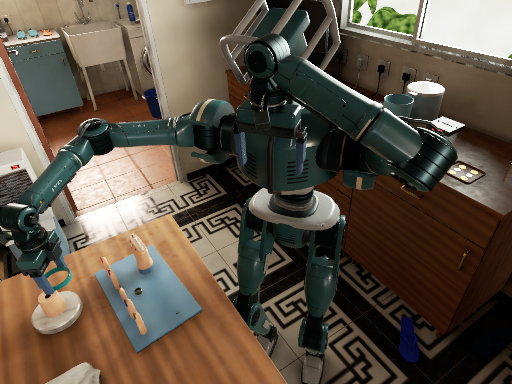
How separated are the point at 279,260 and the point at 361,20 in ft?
11.076

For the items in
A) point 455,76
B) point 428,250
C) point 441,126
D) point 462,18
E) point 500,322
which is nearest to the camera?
point 441,126

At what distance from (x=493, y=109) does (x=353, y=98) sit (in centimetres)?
140.2

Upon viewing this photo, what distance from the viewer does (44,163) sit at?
229.3 cm

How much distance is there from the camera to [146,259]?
1.059 m

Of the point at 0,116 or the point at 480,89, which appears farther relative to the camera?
the point at 0,116

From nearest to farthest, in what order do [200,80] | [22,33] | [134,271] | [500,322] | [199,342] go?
[199,342]
[134,271]
[500,322]
[200,80]
[22,33]

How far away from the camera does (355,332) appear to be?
179.6cm

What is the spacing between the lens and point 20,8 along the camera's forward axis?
12.639 ft

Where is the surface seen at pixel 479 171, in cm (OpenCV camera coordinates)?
(88.4, -8.1, 139.8)

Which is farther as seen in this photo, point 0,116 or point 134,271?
point 0,116

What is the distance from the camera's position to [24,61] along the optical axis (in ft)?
11.959

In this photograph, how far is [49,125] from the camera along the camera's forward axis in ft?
13.111

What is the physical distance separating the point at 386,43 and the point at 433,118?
1.953ft

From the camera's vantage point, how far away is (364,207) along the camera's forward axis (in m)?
1.802

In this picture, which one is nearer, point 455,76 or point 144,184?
point 455,76

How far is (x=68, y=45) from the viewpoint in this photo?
4.118 m

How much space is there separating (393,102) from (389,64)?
48.4 cm

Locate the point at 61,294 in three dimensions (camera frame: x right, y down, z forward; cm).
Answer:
(-58.0, 30.6, 105.4)

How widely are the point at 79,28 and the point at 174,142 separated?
403.8 centimetres

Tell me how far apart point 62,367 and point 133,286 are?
268 mm

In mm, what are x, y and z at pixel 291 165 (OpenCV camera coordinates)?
(88, -66, 874)

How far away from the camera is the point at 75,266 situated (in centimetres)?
117.5
